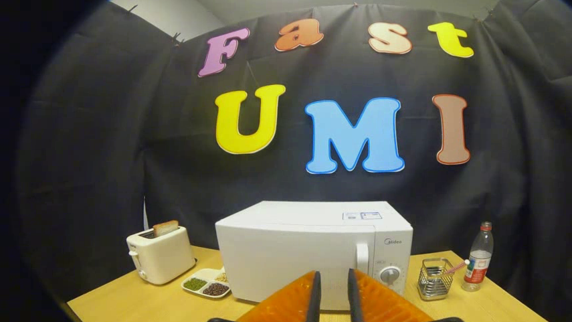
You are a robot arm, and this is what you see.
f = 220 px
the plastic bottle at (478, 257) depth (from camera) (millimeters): 309
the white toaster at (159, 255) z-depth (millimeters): 508
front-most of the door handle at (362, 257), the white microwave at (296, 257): door handle
